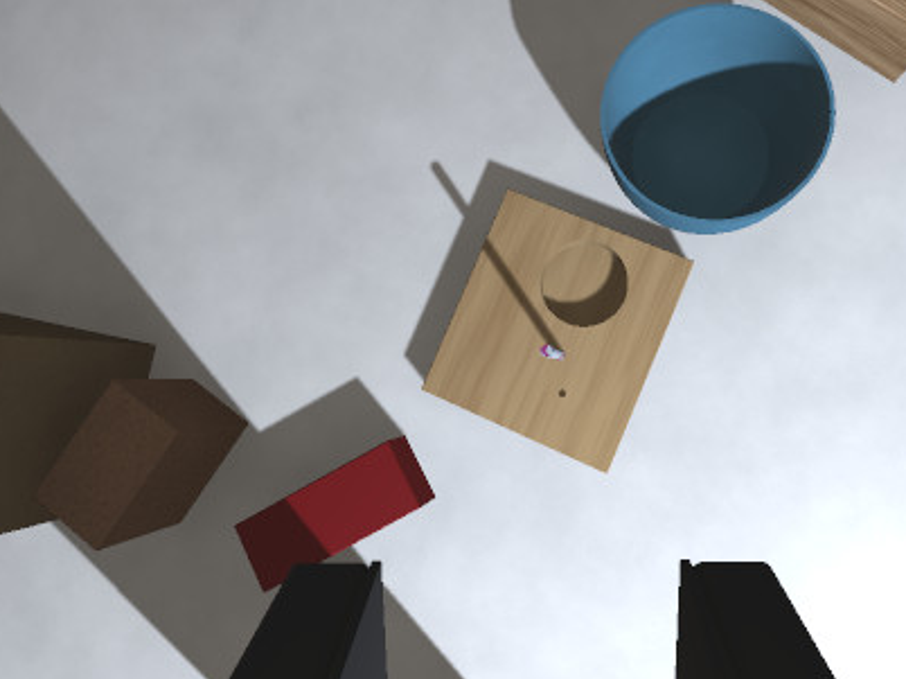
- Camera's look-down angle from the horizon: 76°
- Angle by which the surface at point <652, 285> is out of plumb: 90°
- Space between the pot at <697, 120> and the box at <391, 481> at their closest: 17.6 cm
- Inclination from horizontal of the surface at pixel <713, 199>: 0°
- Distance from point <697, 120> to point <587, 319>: 12.7 cm
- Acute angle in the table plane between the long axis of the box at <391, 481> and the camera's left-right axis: 28°
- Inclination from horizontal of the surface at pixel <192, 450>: 90°
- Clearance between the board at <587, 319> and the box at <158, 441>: 11.0 cm
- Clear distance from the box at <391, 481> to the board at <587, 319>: 2.9 cm
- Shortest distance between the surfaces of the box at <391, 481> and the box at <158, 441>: 3.8 cm
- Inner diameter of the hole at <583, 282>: 4.7 cm
